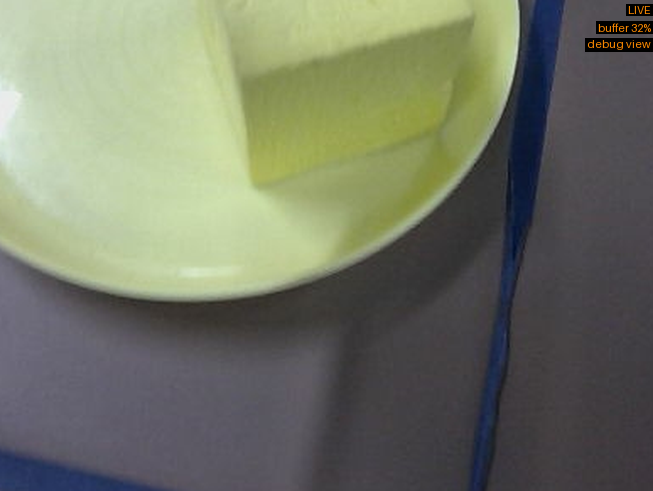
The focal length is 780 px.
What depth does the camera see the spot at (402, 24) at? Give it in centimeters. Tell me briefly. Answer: About 18.6 cm.
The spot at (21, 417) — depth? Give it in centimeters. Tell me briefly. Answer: Approximately 20.9 cm.
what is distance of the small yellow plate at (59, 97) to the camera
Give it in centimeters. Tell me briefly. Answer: It's about 23.6 cm away.
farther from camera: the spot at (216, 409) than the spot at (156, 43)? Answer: nope
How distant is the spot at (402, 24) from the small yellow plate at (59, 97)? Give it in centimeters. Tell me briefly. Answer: About 11.1 cm.
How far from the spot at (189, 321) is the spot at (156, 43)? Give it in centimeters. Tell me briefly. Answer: Around 8.9 cm, point to point.
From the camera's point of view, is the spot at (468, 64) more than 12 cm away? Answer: yep
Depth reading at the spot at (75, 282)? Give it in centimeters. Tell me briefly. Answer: 22.1 cm, roughly.
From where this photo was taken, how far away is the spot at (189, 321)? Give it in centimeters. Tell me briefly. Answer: The depth is 21.8 cm.
